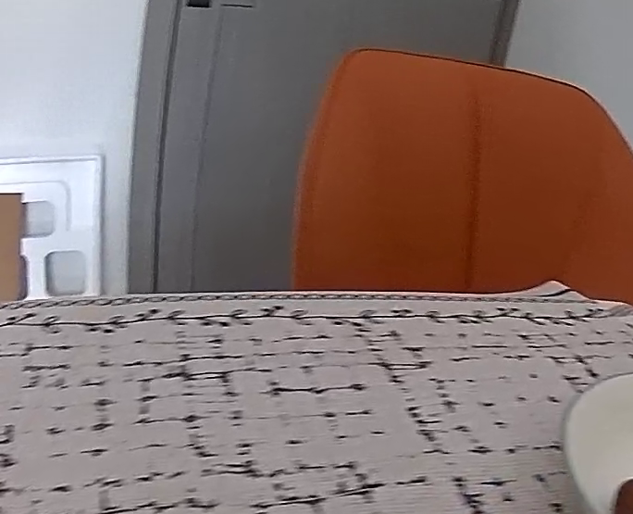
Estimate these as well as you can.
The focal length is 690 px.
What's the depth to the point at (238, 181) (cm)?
~165.0 cm
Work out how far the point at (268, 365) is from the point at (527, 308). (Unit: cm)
~21.8 cm
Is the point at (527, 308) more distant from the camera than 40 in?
no
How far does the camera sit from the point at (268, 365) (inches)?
~14.3 in
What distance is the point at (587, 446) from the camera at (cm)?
~27.7 cm
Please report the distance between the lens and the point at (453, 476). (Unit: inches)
~11.4 in
